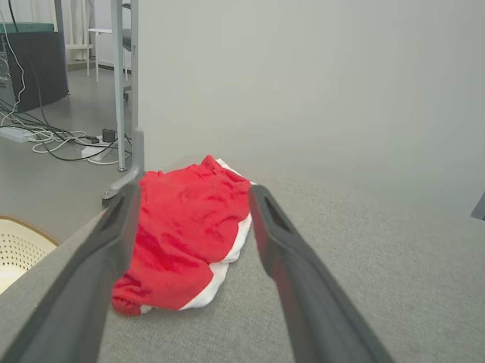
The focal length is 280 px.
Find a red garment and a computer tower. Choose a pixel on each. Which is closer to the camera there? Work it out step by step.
Red garment: at (194, 207), depth ≈ 31.6 cm
Computer tower: at (37, 45), depth ≈ 167.1 cm
Comparison: 31.6 < 167.1
Closer to the camera: red garment
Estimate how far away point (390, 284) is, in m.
0.27
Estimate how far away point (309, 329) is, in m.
0.06
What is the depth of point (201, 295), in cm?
23.7
